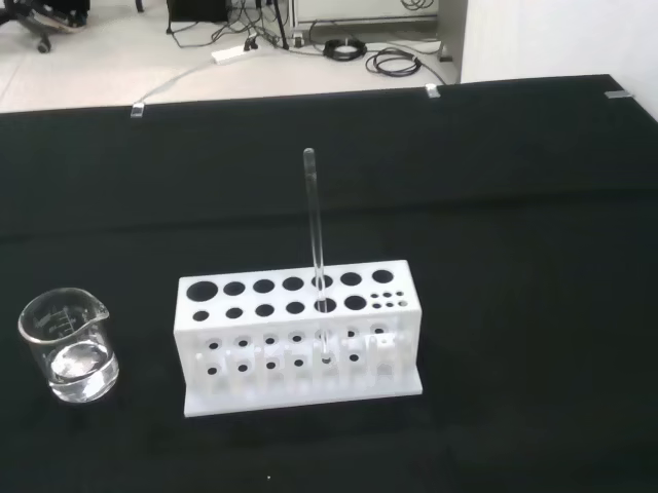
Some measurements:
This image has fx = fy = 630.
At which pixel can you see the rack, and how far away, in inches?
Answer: (298, 334), 23.2 in
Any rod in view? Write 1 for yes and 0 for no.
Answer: 1
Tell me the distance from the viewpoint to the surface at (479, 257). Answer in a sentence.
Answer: Looking through the camera, the surface at (479, 257) is about 30.4 in away.
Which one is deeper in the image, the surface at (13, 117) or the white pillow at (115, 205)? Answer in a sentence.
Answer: I can't see the white pillow here.
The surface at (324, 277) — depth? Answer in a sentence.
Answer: The estimated depth of the surface at (324, 277) from the camera is 24.3 in.
